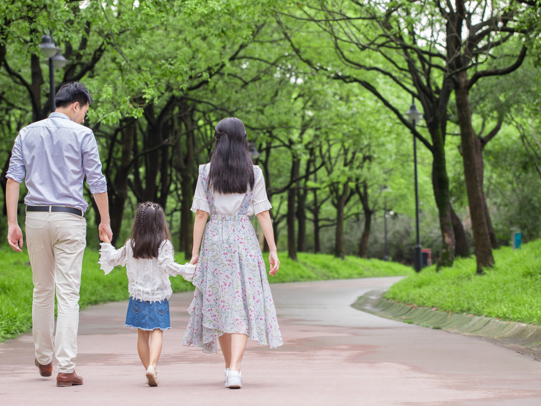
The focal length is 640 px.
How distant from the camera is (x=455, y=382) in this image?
5060 millimetres

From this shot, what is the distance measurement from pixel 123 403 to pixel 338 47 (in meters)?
13.7

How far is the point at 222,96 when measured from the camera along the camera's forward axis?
71.9 feet

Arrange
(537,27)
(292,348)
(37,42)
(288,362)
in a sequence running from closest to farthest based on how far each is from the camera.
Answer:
(288,362)
(292,348)
(37,42)
(537,27)

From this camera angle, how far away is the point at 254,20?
14872 millimetres

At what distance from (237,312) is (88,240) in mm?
20751

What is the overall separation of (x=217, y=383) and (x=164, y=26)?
15.7m

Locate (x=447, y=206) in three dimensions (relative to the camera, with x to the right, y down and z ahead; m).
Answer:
(4.61, 0.09, 16.71)

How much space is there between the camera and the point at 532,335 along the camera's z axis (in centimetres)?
779

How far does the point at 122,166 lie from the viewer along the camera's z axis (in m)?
21.9

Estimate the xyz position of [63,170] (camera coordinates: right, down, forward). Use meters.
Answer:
(-1.58, -0.25, 4.85)

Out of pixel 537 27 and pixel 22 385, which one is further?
pixel 537 27

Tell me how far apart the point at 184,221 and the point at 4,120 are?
870 cm

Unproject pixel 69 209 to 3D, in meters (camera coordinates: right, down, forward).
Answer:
(-1.51, 0.05, 4.80)

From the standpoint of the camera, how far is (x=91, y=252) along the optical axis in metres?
22.2

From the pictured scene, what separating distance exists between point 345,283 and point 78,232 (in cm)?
2340

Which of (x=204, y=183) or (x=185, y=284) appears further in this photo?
(x=185, y=284)

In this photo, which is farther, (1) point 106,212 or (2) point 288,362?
(2) point 288,362

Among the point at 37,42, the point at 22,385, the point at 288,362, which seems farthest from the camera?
the point at 37,42

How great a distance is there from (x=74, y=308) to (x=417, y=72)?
1393 centimetres

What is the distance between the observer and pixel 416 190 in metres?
22.3

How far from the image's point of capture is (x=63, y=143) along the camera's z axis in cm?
488

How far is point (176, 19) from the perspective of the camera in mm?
16292
